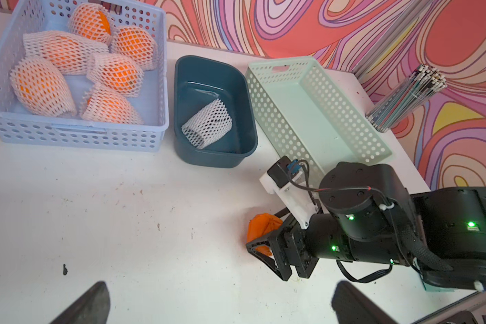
Robot, is the light blue basket at pixel [68, 134] under 20 centimetres from your finger tips? (yes/no)
Answer: No.
